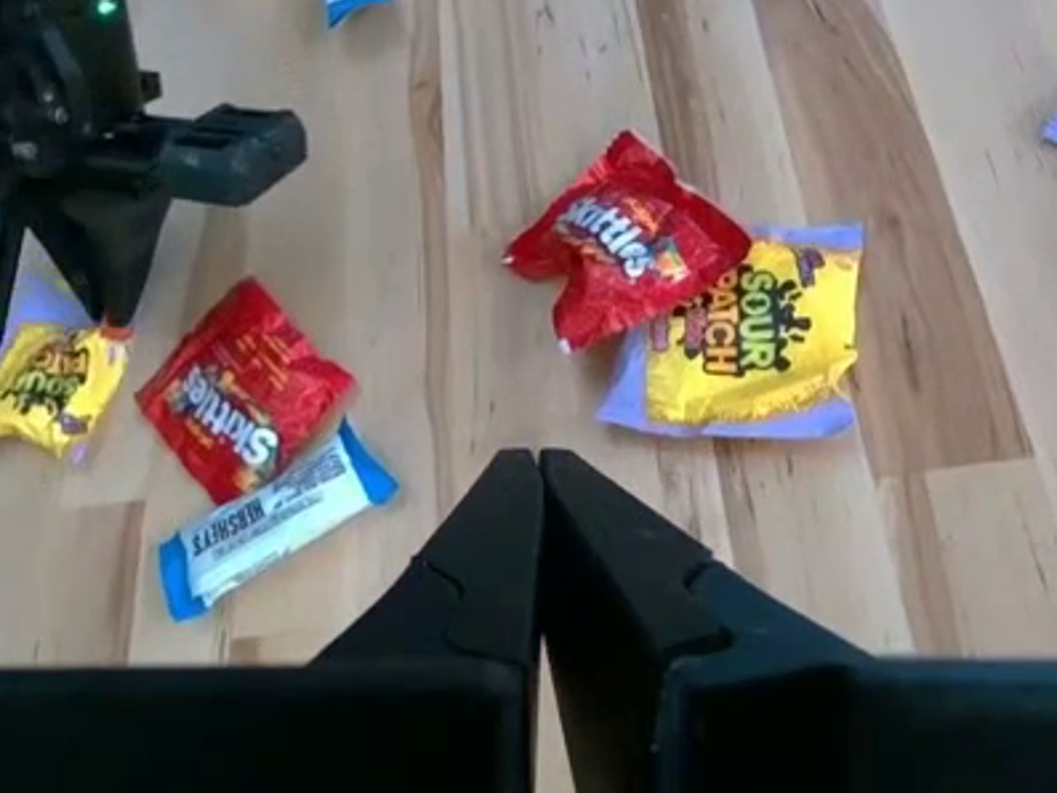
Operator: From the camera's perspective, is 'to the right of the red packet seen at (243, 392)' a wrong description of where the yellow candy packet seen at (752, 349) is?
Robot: no
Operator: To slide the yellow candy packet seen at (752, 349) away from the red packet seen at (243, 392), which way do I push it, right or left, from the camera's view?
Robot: right
